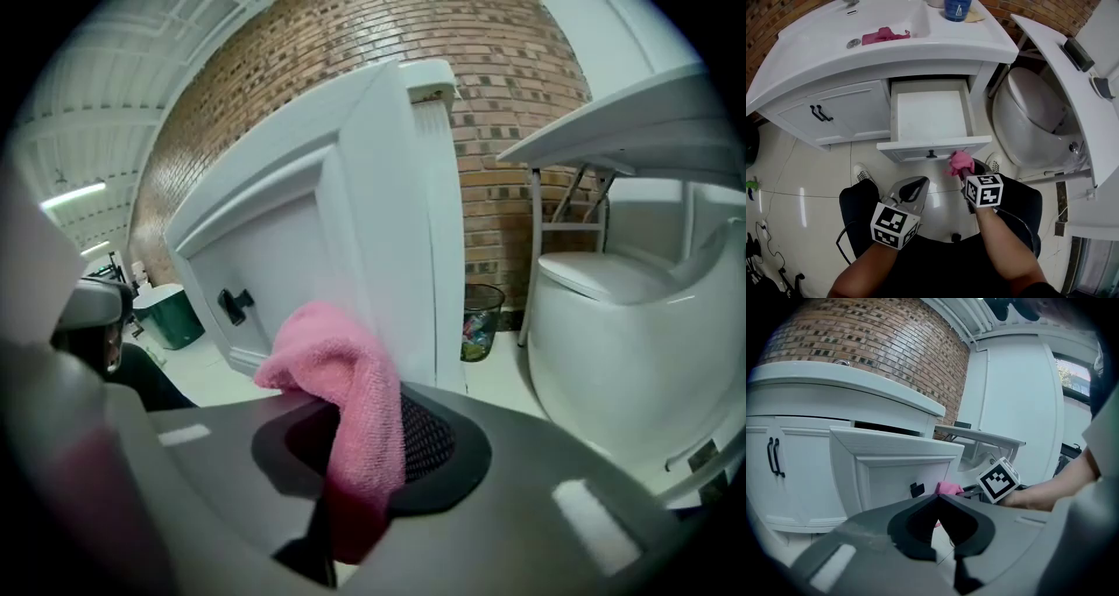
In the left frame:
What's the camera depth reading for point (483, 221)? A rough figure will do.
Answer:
Looks like 60 centimetres.
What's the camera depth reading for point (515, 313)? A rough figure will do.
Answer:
Looks like 71 centimetres.
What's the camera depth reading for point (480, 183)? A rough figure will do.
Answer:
Looks like 54 centimetres.
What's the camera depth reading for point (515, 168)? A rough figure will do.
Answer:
Looks like 47 centimetres.
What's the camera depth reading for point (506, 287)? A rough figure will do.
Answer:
Looks like 69 centimetres.
